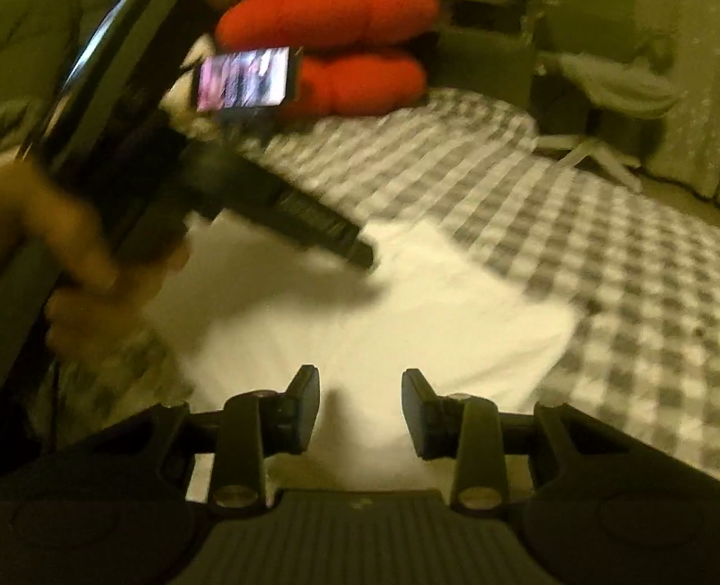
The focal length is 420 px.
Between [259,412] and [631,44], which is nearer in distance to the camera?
[259,412]

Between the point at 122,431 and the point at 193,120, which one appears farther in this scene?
the point at 193,120

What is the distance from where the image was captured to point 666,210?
367 millimetres

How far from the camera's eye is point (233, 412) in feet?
0.280

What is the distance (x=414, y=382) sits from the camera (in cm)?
12.0

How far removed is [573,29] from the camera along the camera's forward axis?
1197 mm

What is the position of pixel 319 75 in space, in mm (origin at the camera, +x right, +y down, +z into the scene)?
(-58, -310, 542)

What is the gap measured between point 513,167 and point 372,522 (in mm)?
450

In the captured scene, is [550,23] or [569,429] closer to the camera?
[569,429]

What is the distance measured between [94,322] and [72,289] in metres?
0.016

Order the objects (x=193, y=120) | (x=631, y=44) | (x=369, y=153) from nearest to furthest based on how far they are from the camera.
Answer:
(x=369, y=153), (x=193, y=120), (x=631, y=44)

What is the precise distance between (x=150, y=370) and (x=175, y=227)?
89mm

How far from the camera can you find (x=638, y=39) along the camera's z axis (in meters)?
1.180

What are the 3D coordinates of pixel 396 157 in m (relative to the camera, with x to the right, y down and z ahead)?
(0.038, -0.143, 0.427)

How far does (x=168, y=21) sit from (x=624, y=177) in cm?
157.2

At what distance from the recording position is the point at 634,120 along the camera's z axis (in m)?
1.385

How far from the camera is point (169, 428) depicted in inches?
2.95

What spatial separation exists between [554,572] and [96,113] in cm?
15.2

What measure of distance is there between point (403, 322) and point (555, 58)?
4.439ft

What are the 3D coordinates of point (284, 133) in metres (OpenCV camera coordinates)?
(-0.105, -0.219, 0.546)

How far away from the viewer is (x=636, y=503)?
0.158ft

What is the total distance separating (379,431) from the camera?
7.19 inches

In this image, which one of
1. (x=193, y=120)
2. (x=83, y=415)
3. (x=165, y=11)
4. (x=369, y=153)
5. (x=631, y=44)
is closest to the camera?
(x=165, y=11)
